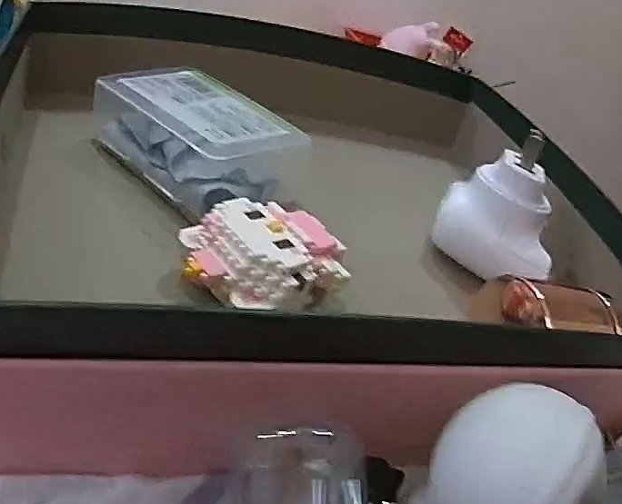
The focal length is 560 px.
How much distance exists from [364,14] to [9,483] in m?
1.412

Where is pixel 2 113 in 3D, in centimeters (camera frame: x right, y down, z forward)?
(-11.5, -5.9, 19.1)

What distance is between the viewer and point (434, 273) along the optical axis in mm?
244

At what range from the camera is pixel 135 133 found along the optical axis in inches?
8.70

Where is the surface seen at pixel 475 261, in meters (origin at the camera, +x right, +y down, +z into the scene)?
(0.072, 0.002, 0.238)

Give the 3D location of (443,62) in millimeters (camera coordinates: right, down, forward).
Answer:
(356, -491, 1364)

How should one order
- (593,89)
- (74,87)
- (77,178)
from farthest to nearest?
(593,89) → (74,87) → (77,178)

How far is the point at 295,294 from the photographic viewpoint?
0.570 ft

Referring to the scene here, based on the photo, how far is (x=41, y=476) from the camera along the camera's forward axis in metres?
0.119

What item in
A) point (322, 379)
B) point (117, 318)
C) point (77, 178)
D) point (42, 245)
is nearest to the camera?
point (117, 318)

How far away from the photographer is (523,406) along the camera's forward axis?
4.31 inches

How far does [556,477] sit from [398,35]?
50.72 inches

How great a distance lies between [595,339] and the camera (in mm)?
149

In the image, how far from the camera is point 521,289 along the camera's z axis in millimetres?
177

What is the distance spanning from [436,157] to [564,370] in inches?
8.89

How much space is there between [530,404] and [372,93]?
262 millimetres

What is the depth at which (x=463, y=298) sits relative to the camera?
23.7 centimetres

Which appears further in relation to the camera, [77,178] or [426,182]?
[426,182]

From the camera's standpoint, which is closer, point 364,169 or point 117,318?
point 117,318

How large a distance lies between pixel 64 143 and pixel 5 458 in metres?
0.169

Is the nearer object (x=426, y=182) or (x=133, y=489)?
(x=133, y=489)

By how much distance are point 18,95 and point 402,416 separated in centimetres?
21.4

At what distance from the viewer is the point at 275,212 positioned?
0.665 feet
